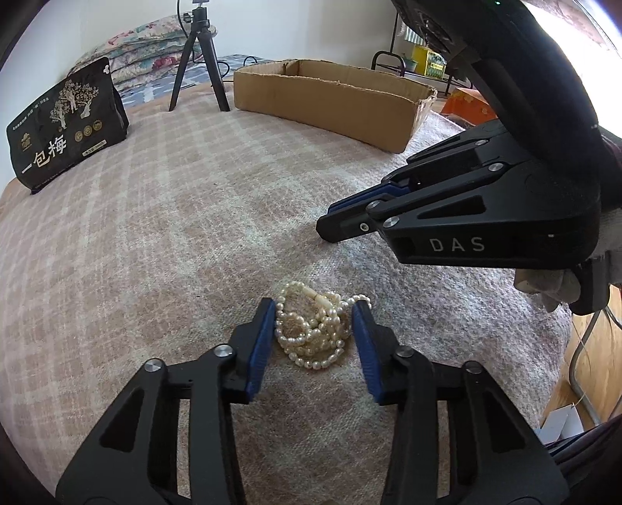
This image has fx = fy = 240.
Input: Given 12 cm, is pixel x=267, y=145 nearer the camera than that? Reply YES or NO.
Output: NO
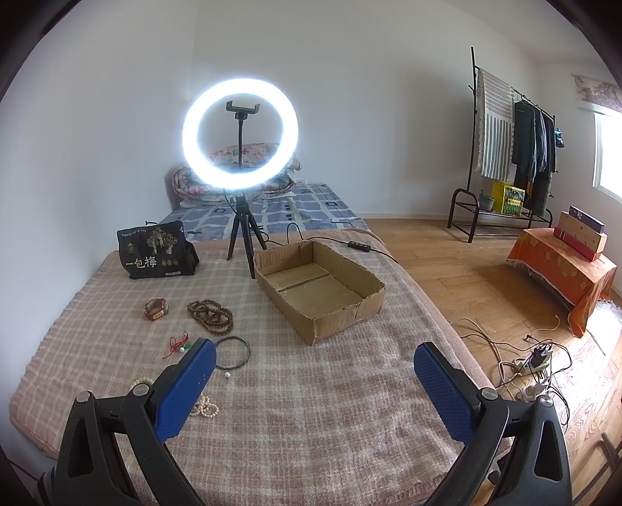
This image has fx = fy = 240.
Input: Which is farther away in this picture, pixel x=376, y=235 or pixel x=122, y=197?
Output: pixel x=376, y=235
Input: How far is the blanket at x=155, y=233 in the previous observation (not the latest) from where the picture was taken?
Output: roughly 14.6 cm
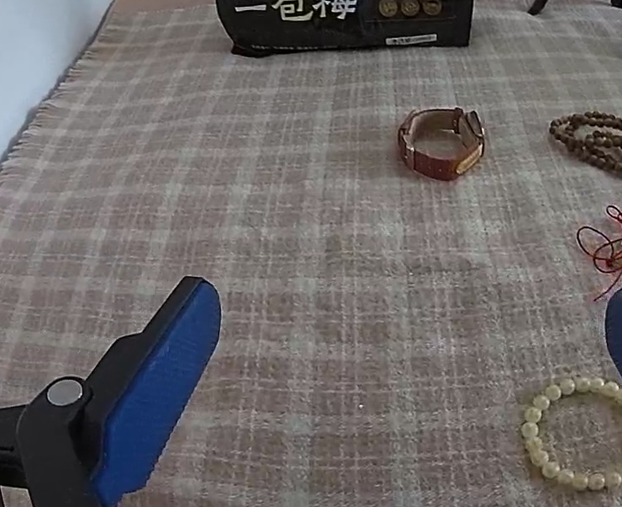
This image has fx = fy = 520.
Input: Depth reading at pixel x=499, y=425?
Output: roughly 21.9 cm
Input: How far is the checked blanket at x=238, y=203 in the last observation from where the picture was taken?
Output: roughly 33.5 cm
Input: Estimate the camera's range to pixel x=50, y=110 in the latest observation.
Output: roughly 44.1 cm
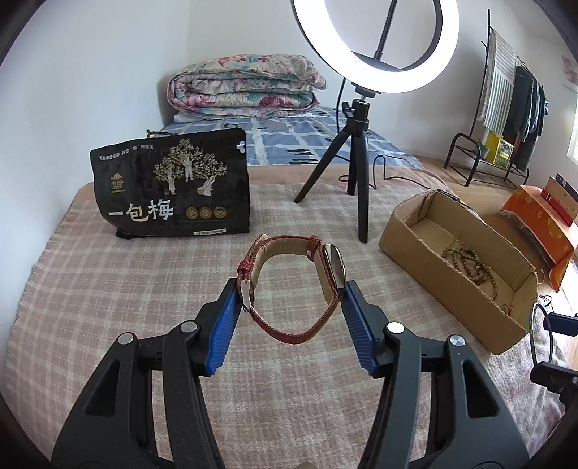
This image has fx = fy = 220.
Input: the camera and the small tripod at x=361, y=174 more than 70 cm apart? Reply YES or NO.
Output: NO
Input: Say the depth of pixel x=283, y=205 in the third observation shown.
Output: roughly 32.8 cm
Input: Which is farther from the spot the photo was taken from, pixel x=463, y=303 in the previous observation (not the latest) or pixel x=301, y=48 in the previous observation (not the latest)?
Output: pixel x=301, y=48 in the previous observation (not the latest)
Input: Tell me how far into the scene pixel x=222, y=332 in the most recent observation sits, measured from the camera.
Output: roughly 8.0 cm
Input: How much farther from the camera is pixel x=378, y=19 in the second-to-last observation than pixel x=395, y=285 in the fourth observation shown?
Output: 16.9 cm
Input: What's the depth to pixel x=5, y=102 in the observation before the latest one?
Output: roughly 41.8 cm
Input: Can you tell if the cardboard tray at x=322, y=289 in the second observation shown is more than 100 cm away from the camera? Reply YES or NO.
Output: NO
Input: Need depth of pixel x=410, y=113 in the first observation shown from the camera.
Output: roughly 19.1 cm
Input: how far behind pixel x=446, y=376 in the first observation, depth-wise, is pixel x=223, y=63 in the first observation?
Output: roughly 81.2 cm
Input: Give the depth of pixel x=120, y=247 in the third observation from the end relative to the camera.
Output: roughly 51.6 cm
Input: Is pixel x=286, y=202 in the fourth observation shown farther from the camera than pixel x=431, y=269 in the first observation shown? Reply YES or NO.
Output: YES
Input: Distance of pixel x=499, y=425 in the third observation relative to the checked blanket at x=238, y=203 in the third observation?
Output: roughly 20.8 cm
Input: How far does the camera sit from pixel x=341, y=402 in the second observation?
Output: roughly 28.8 cm
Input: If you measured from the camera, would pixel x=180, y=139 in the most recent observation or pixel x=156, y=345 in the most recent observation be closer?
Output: pixel x=156, y=345 in the most recent observation
